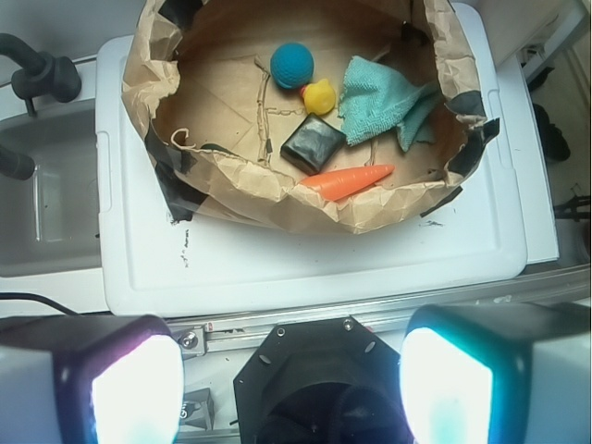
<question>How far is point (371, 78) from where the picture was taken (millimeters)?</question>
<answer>274</answer>
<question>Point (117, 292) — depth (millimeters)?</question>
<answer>291</answer>
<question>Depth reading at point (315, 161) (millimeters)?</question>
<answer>277</answer>
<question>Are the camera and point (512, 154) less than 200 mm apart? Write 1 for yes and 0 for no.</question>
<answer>0</answer>
